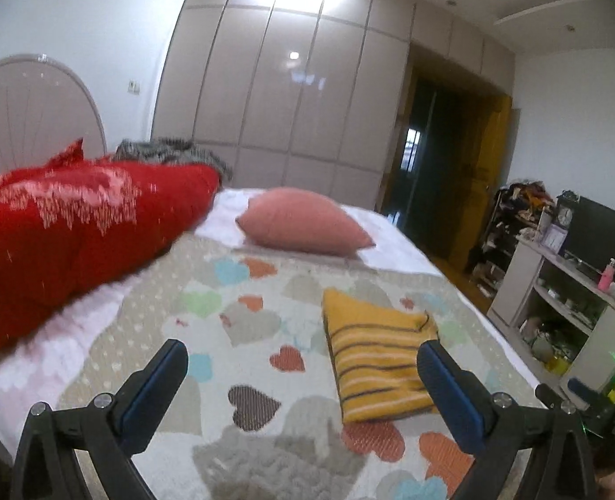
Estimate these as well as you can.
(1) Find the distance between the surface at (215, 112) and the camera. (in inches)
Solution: About 80.0 inches.
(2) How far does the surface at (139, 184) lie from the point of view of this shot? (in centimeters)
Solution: About 53.6 centimeters.
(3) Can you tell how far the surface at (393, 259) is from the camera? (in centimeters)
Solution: About 95.7 centimeters.
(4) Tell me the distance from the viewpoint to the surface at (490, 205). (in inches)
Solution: About 89.7 inches.
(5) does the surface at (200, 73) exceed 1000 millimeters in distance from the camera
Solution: Yes.
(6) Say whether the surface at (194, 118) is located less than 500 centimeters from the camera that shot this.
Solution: Yes.
